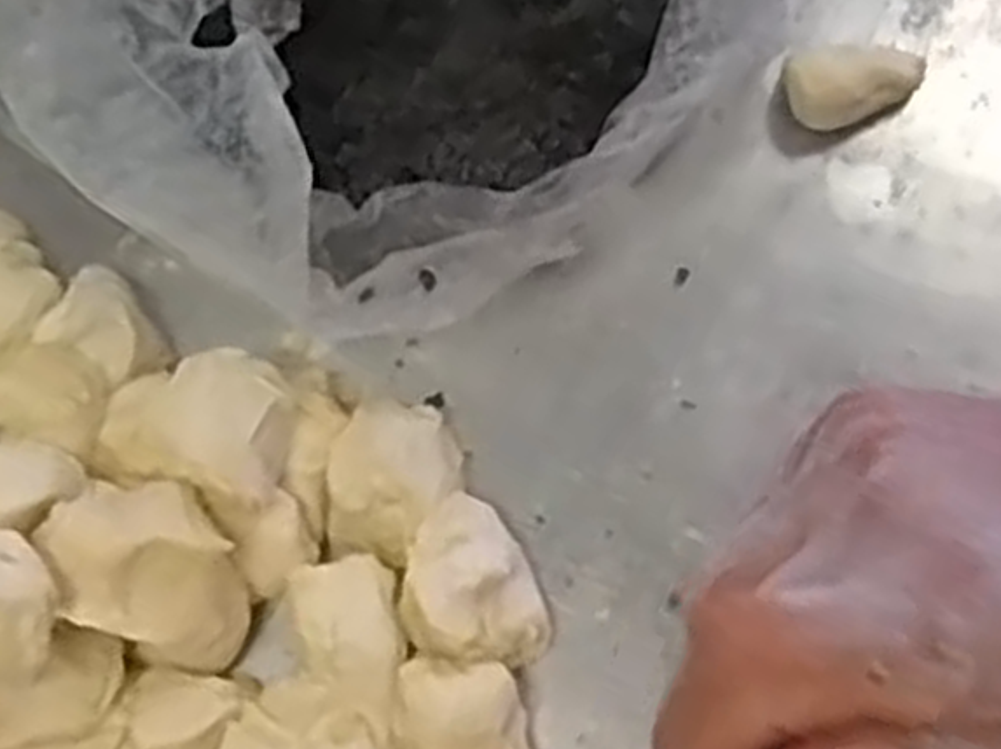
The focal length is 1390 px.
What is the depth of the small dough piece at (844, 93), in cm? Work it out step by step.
Edge pixels: (785, 97), (925, 69)
Actual size ≈ 5.1 cm
Size in pixels = √((925 − 785)² + (97 − 69)²) = 143 px
Depth = focal length × actual size / size in pixels = 1390 × 5.1 / 143 = 49.6 cm
